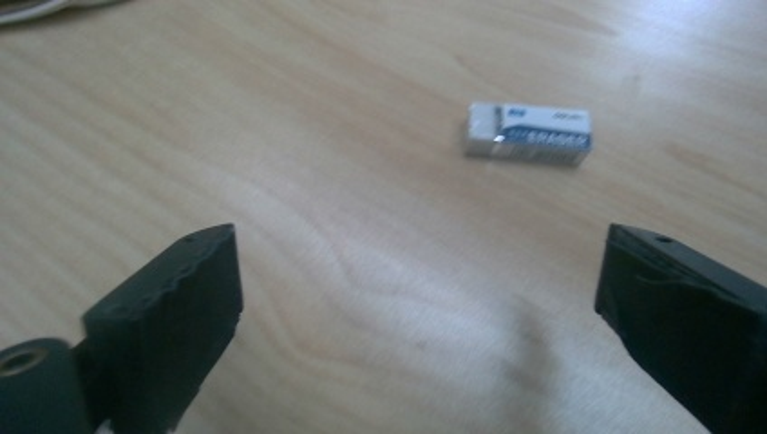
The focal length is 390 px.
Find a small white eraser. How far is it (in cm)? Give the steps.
Pixel: (530, 132)
Endpoints: (467, 128), (589, 138)
Apparent size = sqrt((589 - 467)^2 + (138 - 128)^2) = 122 px
Actual size ≈ 4.3 cm
Depth = focal length * actual size / apparent size = 390 * 4.3 / 122 = 13.7 cm
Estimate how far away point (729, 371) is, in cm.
6.1
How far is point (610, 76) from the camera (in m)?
0.166
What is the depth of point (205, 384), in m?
0.115
